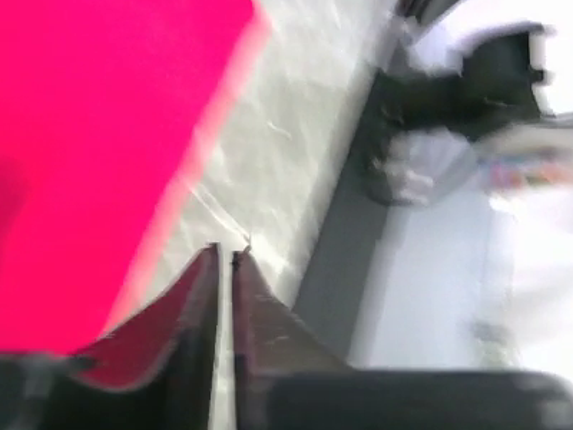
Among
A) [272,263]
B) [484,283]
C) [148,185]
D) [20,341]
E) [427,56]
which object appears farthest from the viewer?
[484,283]

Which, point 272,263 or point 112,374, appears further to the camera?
point 272,263

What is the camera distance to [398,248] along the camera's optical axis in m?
0.603

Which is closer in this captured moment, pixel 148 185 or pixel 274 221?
pixel 148 185

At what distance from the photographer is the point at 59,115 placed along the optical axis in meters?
0.213

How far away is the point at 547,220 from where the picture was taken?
1.136 m

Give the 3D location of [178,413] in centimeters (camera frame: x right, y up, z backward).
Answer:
(-1.4, -2.6, -7.3)

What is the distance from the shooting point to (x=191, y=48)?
282 millimetres

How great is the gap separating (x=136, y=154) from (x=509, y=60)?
1.191ft

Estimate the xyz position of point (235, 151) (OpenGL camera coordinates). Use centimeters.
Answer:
(-3.3, 4.1, -35.6)

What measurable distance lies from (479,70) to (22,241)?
41.7 centimetres

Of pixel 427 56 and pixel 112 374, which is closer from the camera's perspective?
pixel 112 374

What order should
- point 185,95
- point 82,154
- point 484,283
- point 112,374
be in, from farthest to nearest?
1. point 484,283
2. point 185,95
3. point 82,154
4. point 112,374

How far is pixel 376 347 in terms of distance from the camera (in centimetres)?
53.1

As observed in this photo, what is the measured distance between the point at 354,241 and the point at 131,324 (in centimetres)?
41.7

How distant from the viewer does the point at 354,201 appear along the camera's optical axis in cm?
50.5

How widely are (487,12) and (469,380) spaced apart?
2.737 feet

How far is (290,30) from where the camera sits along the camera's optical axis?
42.4 centimetres

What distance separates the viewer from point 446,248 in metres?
0.763

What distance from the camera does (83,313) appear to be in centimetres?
21.9

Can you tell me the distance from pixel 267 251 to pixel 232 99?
0.104 metres

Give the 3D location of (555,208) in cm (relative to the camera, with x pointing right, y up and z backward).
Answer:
(51.4, 1.3, -110.9)

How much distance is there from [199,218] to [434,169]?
442 millimetres
